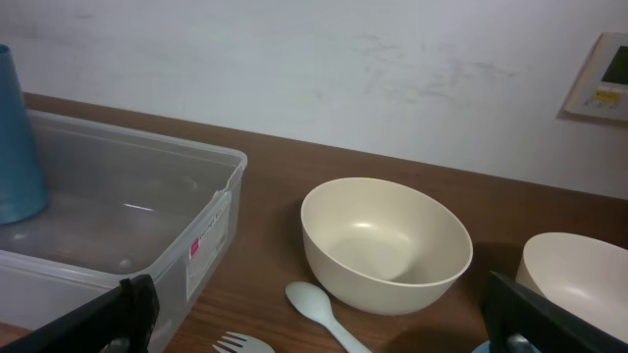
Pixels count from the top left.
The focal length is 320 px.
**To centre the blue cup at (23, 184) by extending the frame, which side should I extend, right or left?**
Left

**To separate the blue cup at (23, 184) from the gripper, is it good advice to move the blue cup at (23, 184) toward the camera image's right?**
No

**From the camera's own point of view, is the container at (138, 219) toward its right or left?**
Left

